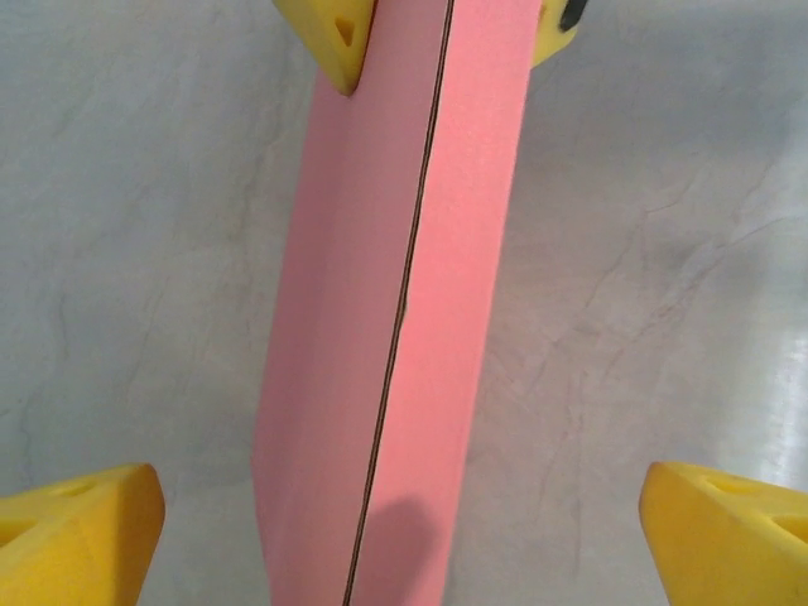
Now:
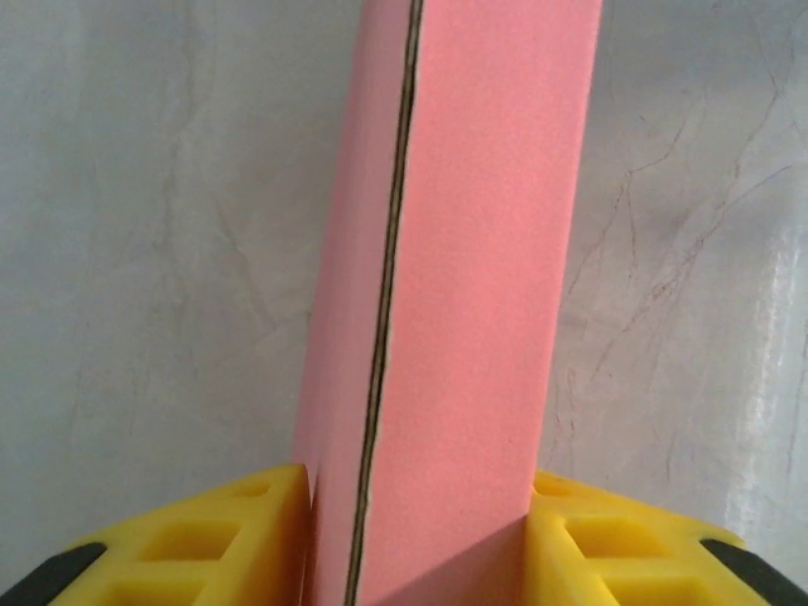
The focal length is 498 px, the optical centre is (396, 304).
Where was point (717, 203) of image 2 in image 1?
[718, 243]
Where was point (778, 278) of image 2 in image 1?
[769, 309]
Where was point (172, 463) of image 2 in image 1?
[217, 421]
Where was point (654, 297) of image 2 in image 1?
[660, 315]
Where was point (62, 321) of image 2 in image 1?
[139, 290]
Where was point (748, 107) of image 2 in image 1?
[747, 169]
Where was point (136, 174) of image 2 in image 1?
[223, 177]
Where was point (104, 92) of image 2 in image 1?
[205, 111]
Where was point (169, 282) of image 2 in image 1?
[238, 266]
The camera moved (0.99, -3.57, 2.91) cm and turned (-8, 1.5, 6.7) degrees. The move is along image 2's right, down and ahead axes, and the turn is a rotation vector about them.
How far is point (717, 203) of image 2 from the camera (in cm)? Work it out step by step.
Same point in image 1: (718, 243)
Lens distortion: small
With the camera's turn undone = (718, 243) rotated by (8, -1.5, -6.7) degrees = (696, 135)
Shift in y = 135 − 203 = -68 px
Pixels from centre = 135 − 304 = -169 px
Depth = (focal length × move down − pixels from centre × move ahead) / shift = (498 × (-3.57) − (-169) × 2.91) / (-68) = (-1777.86 − (-491.79)) / (-68) = -1286.07 / (-68) = 18.9 cm
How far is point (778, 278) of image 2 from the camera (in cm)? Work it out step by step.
Same point in image 1: (769, 309)
Lens distortion: small
With the camera's turn undone = (769, 309) rotated by (8, -1.5, -6.7) degrees = (748, 197)
Shift in y = 197 − 278 = -81 px
Pixels from centre = 197 − 304 = -107 px
Depth = (focal length × move down − pixels from centre × move ahead) / shift = (498 × (-3.57) − (-107) × 2.91) / (-81) = (-1777.86 − (-311.37)) / (-81) = -1466.49 / (-81) = 18.1 cm
